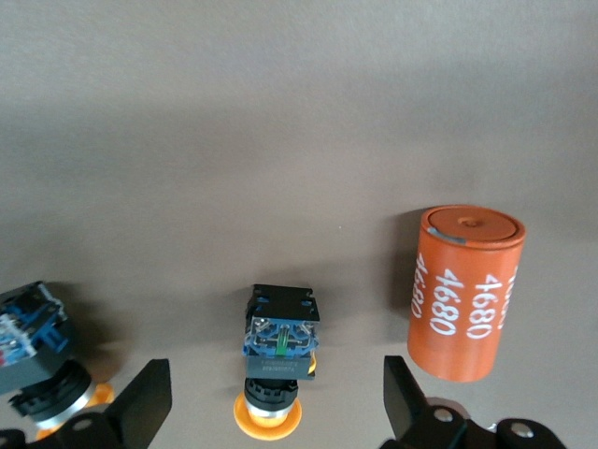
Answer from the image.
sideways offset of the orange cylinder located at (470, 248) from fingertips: Right by 0.082 m
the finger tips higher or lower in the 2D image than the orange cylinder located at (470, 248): Lower
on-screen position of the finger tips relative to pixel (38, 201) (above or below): Below
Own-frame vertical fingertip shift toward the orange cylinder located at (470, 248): Up
